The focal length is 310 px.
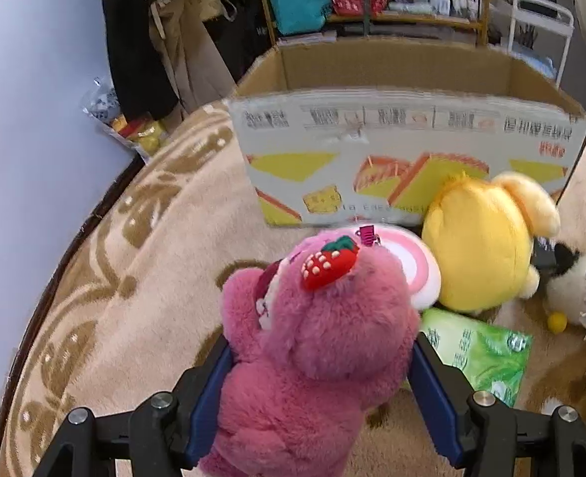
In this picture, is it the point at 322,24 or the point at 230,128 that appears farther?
the point at 322,24

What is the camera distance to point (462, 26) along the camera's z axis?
2.182 ft

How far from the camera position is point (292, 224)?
0.817ft

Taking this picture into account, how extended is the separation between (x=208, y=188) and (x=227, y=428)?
0.265 metres

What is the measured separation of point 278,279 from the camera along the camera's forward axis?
0.309 feet

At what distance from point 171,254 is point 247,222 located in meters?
0.078

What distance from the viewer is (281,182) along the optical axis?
8.54 inches

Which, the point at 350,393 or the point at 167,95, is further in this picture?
the point at 167,95

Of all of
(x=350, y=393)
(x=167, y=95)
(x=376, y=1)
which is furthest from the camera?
(x=167, y=95)

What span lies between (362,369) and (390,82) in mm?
280

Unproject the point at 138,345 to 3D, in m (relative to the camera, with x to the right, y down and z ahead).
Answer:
(-0.127, 0.083, 0.216)

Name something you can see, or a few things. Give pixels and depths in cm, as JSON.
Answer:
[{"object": "open cardboard box", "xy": [407, 153], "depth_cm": 18.0}, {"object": "pink plush bear", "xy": [317, 358], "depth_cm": 8.3}, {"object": "yellow plush", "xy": [482, 248], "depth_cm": 13.6}, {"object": "green tissue pack", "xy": [487, 353], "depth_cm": 13.9}]

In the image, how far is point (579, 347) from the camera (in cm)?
14.3

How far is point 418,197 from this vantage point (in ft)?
0.675

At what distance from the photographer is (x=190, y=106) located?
3.175ft

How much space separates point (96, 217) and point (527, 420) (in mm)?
1265

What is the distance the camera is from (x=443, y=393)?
72mm

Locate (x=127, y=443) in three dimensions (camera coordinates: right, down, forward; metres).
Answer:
(-0.046, 0.052, 0.059)
